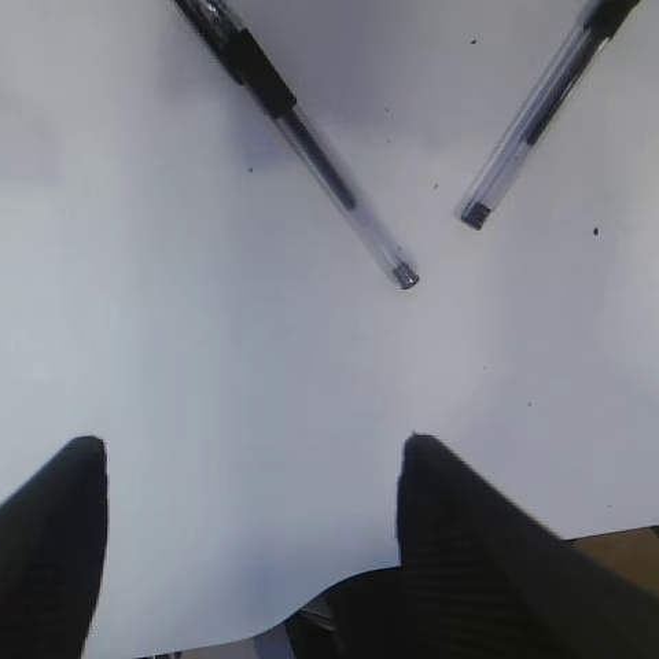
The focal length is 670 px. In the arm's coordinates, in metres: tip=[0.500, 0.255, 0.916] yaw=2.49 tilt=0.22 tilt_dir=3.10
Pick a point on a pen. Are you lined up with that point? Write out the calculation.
Pen: pixel (221, 28)
Spot straight below the gripper: (183, 302)
Offset right in the picture ~ 0.014 m
Offset up in the picture ~ 0.096 m
Picture right, in the arm's axes = (cos(yaw), sin(yaw)) = (cos(2.49), sin(2.49)) = (-0.795, 0.606)
Picture up, in the arm's axes = (-sin(yaw), cos(yaw)) = (-0.606, -0.795)
Move = offset right * picture right + offset up * picture up = 0.014 * (-0.795, 0.606) + 0.096 * (-0.606, -0.795) = (-0.069, -0.068) m
New position = tip + move = (0.500, 0.255) + (-0.069, -0.068) = (0.431, 0.187) m
Length of the move = sqrt((-0.069)**2 + (-0.068)**2) = 0.097 m
Lined up (within 0.02 m)? 0.097 >= 0.02, so no
